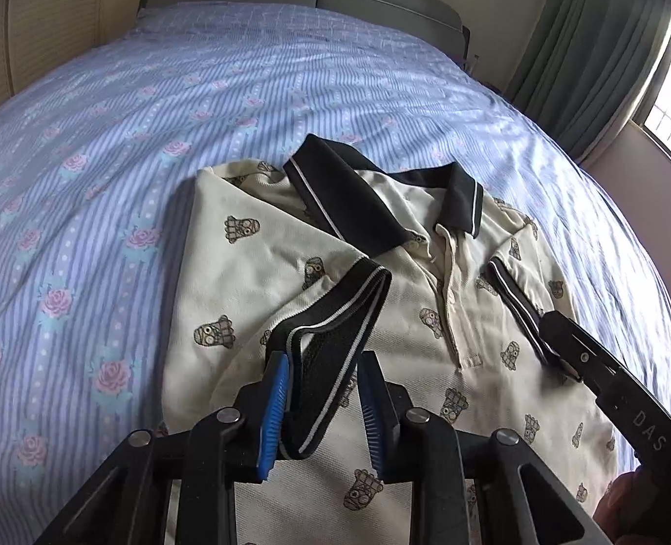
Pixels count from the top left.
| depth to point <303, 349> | 13.6 cm |
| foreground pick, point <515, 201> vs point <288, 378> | Point <288, 378> |
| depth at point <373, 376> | 9.6 cm |
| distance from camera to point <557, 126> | 138.7 cm |
